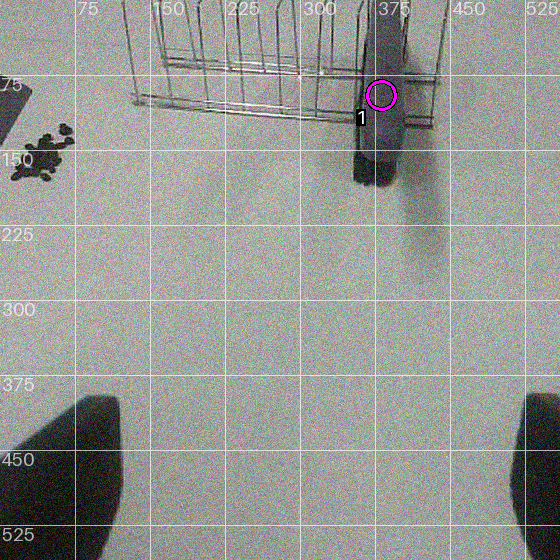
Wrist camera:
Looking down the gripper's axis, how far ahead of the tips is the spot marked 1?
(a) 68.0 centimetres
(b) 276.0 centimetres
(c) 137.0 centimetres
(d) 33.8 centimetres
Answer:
d
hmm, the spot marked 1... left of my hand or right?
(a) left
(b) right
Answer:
b
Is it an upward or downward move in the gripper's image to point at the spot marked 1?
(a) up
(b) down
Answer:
a
